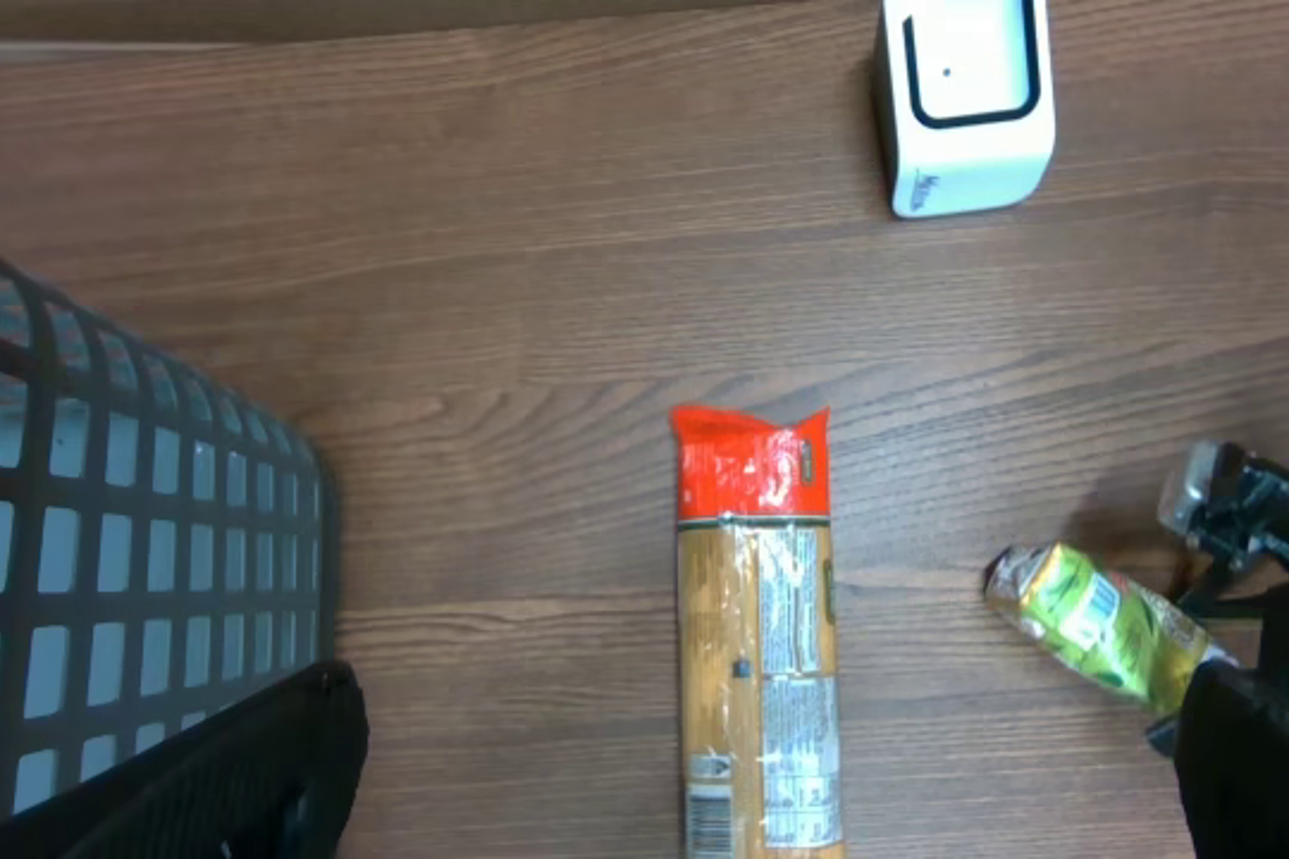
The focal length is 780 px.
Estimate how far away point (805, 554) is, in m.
0.415
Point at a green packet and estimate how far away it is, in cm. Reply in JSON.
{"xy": [1118, 633], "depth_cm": 38.0}
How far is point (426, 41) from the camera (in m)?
0.518
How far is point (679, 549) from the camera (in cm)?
43.9
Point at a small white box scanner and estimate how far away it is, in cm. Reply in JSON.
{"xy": [963, 48], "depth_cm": 42.5}
